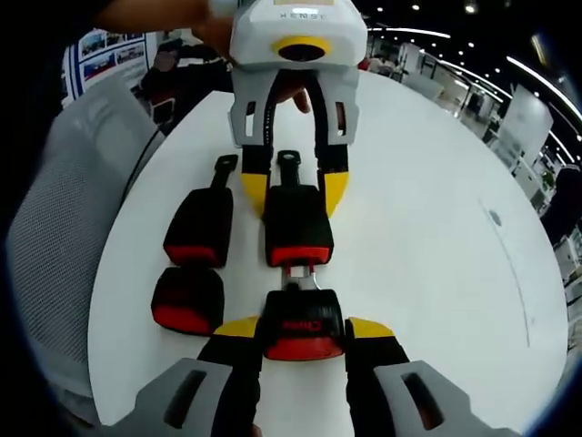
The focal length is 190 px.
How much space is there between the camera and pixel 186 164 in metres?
0.23

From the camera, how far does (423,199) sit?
0.717ft

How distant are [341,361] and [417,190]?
232 millimetres

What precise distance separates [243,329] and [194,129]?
36.0cm

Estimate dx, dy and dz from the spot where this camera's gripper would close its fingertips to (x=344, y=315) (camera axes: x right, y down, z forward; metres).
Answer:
(0.033, 0.008, 0.010)

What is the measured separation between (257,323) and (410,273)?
0.475 ft

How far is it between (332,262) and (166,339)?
0.16 meters

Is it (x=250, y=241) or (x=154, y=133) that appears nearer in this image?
(x=250, y=241)

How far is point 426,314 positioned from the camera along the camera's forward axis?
134mm

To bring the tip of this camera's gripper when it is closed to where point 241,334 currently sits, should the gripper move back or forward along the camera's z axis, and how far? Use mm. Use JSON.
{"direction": "back", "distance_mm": 44}

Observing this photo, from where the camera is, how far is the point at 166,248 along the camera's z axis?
0.410ft

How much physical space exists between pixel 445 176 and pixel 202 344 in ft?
1.35

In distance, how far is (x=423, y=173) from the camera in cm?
25.7

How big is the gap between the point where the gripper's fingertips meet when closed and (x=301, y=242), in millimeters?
52

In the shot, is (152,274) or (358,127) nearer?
(152,274)

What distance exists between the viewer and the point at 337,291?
147 millimetres

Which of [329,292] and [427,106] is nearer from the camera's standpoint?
[329,292]

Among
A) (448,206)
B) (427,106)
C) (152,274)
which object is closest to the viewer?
(152,274)

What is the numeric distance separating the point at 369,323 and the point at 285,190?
12.9cm

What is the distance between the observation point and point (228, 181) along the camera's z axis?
8.34 inches

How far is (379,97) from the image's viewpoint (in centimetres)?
50.4

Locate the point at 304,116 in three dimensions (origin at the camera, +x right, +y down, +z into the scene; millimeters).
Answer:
(14, -214, 333)

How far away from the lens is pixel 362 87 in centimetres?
56.5

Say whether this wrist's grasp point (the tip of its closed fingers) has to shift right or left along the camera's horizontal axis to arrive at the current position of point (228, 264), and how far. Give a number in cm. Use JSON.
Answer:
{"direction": "left", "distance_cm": 6.2}

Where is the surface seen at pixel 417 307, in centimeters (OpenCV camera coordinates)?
(10.9, 7.3, 13.8)

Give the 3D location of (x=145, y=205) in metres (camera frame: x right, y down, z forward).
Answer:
(-0.190, -0.026, 0.188)

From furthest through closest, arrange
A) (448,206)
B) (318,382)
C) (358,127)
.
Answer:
(358,127), (448,206), (318,382)
